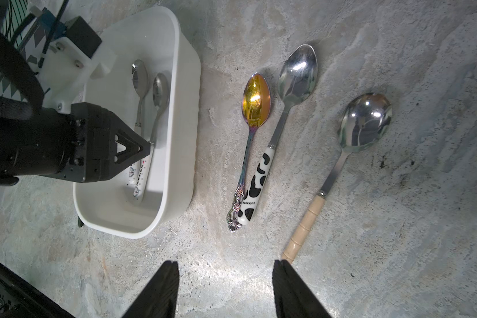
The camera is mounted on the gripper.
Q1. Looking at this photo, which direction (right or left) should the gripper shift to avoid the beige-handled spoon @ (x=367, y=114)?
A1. left

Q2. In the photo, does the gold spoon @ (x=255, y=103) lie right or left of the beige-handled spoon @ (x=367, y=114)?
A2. left

